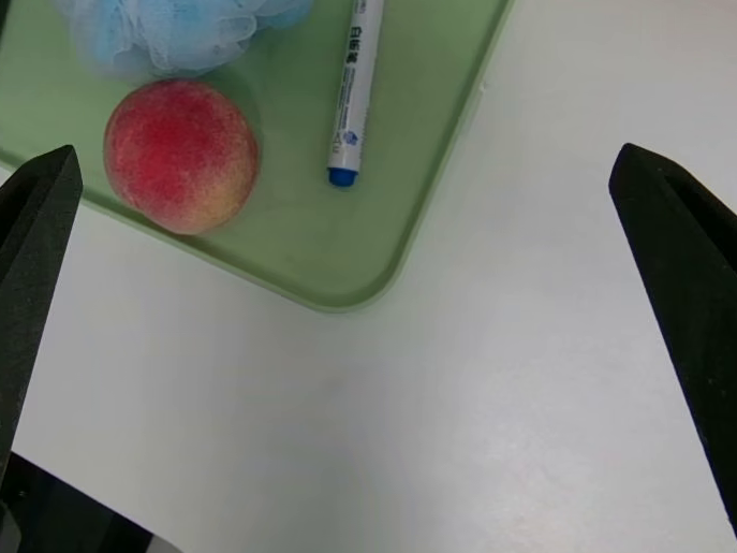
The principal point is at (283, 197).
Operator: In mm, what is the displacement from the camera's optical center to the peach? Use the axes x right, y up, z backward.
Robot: [-46, 26, -308]
